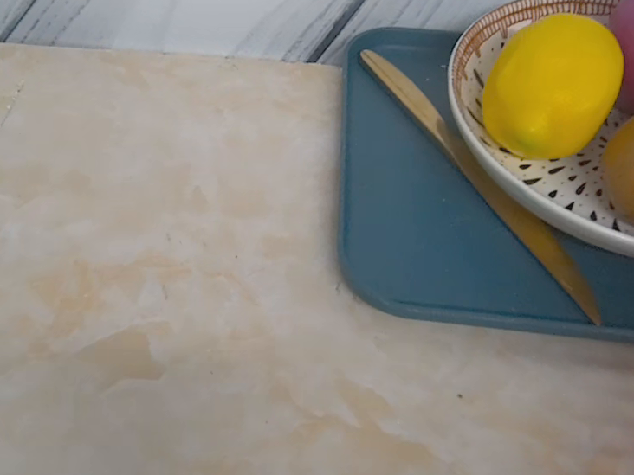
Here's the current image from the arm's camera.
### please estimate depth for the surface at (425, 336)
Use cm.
27.9 centimeters

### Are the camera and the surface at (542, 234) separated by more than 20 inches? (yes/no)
no

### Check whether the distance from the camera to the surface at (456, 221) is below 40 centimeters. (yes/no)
yes

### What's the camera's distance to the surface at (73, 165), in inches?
12.3 inches

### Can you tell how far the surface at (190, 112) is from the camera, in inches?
13.8 inches

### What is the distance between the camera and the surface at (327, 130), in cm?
35.6 centimeters

